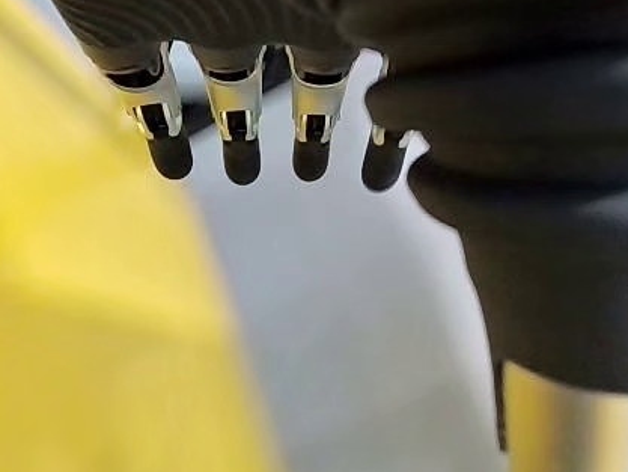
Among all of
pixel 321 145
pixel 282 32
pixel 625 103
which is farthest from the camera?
pixel 321 145

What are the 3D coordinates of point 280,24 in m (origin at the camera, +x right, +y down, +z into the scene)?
(-0.007, -0.042, 0.099)

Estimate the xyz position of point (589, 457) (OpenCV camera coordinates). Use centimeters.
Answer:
(4.0, 3.3, 7.2)

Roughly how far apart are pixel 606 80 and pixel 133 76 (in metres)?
0.122

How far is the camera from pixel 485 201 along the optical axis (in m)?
0.067

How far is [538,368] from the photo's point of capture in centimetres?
7.2

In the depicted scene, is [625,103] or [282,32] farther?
[282,32]

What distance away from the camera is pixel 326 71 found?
0.152 meters

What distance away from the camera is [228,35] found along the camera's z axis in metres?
0.103

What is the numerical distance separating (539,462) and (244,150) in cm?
14.9

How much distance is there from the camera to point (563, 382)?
0.070 meters

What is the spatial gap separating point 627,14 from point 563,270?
1.13 inches

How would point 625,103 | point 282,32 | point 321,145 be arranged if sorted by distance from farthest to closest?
point 321,145 → point 282,32 → point 625,103

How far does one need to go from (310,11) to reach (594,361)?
0.216 feet

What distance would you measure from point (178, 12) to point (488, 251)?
2.95 inches

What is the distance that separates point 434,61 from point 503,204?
21mm

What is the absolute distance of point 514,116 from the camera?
6.0 centimetres

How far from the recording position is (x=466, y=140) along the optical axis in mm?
67

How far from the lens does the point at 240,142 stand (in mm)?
187

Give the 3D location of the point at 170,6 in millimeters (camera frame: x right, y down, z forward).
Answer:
(-29, -45, 96)

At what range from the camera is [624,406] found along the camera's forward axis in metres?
0.067
